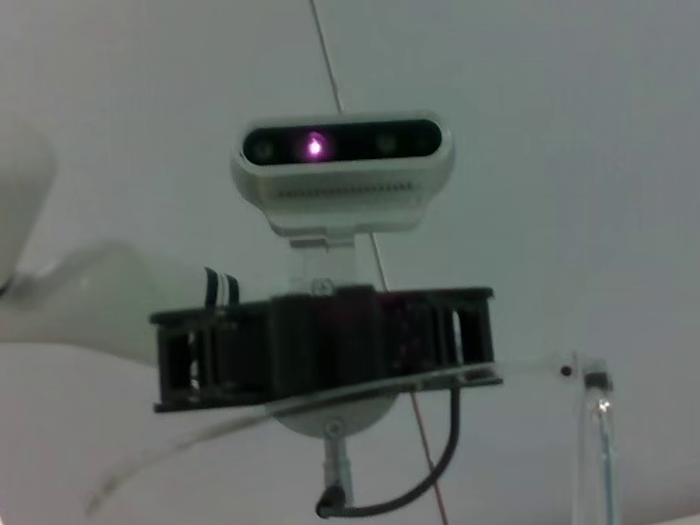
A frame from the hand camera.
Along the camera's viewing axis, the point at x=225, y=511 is 28.1 inches out.
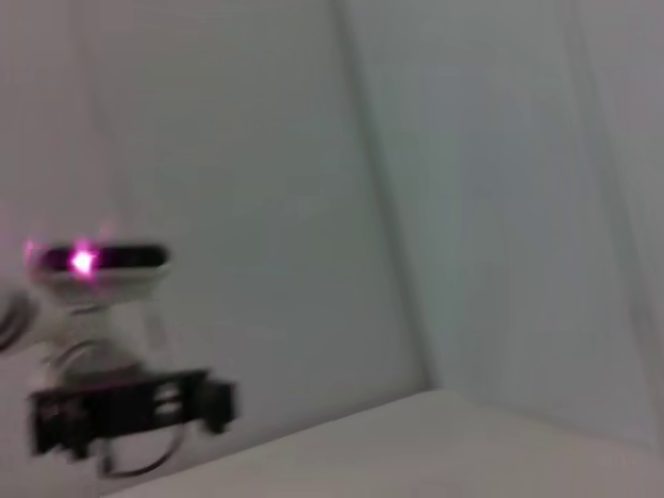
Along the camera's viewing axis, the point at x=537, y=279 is 25.2 inches out.
